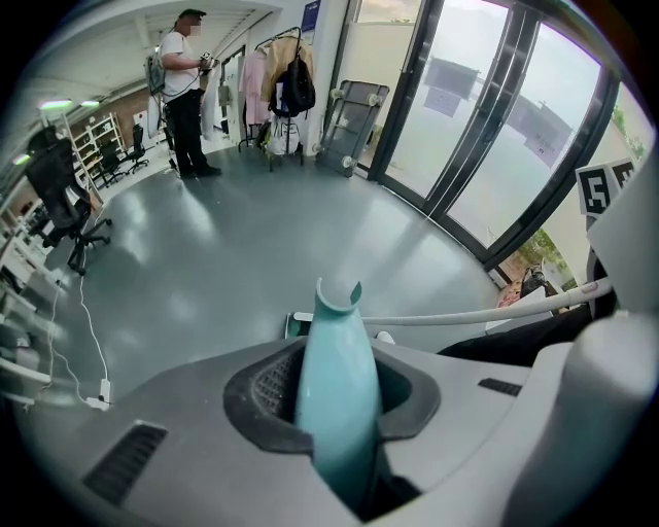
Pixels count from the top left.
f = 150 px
Q1. Measure the straight-line distance from the point at 473,259 to the point at 255,206. In cm, please. Round it.
A1. 220

Q2. Distance of the point at 266,326 from the lens in cm? Round it.
A2. 69

Q3. Say how much deeper the point at 255,206 sits than the point at 455,309. In cm, please. Round it.
A3. 24

Q4. Which object, the point at 207,214 or the point at 473,259, has more distance to the camera?
A4. point at 473,259

Q5. From where the camera sits, does the point at 374,220 lie nearer than the point at 351,187? True or false?
A5. true

Q6. I want to know how far the point at 455,309 is from the point at 207,214. In cm, please. Round it.
A6. 205

